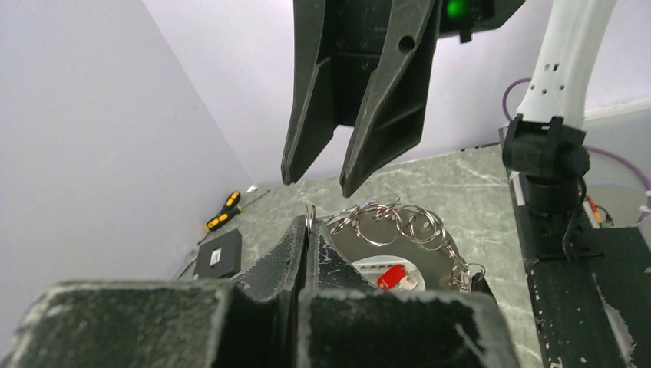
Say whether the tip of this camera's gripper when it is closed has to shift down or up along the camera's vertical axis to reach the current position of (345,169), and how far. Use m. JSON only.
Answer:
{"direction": "up", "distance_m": 0.025}

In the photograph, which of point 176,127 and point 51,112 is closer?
point 51,112

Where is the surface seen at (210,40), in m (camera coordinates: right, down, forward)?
(-0.282, -0.362, 0.816)

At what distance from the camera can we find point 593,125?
1.998 feet

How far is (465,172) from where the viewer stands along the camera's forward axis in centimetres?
65.0

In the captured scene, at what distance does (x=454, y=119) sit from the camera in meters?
0.74

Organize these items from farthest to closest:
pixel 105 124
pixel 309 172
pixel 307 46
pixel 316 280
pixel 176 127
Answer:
1. pixel 309 172
2. pixel 176 127
3. pixel 105 124
4. pixel 307 46
5. pixel 316 280

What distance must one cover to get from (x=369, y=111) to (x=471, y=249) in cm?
40.5

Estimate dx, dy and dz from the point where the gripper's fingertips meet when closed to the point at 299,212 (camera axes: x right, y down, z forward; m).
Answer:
(-0.054, 0.045, 0.632)

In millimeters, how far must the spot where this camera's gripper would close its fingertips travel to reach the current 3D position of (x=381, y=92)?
72

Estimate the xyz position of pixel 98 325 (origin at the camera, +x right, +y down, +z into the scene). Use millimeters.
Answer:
(-22, 13, 31)

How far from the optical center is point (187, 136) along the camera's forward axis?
2.854 ft

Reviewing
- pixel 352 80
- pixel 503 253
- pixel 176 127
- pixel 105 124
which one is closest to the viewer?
pixel 352 80

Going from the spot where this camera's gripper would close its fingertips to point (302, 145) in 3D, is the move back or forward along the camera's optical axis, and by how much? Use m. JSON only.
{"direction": "forward", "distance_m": 0.025}

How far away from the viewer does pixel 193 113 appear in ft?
2.93

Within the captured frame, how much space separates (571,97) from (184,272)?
782 mm

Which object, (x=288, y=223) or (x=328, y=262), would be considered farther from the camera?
(x=288, y=223)

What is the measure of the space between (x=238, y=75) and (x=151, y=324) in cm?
89.3

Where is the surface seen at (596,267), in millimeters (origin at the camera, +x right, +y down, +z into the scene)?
(322, 96, 388)

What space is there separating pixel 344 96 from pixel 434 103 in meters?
0.59

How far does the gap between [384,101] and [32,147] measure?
2.233ft

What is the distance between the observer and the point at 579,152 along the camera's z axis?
15.32 inches

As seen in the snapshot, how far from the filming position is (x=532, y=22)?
0.60 m

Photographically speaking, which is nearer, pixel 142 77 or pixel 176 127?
pixel 142 77

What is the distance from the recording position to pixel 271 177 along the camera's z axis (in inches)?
40.12

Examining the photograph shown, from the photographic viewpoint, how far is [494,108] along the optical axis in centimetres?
70.4

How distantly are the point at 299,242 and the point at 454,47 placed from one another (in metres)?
0.68
